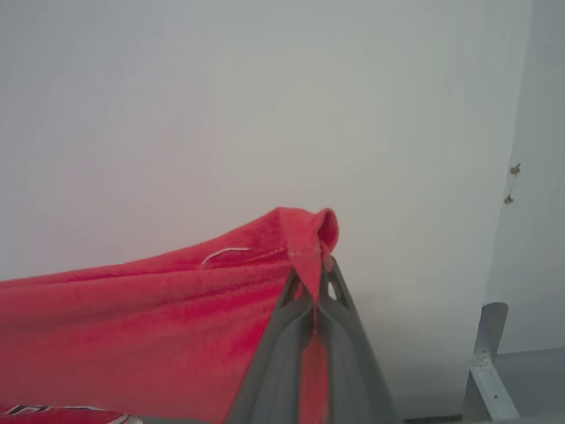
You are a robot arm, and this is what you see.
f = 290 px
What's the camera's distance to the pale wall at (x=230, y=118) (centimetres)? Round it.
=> approximately 24 cm
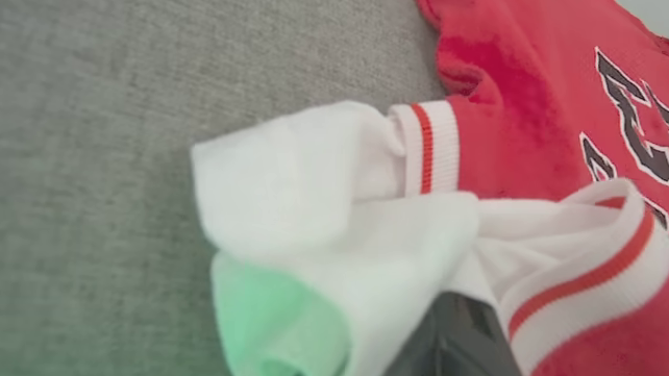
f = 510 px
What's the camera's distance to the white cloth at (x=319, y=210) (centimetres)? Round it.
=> approximately 9 cm
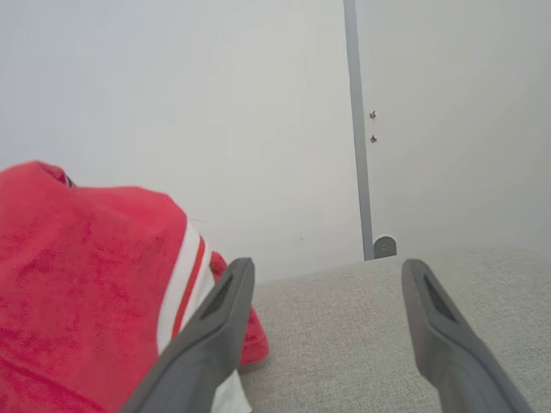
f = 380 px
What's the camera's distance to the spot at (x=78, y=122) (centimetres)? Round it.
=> approximately 52 cm
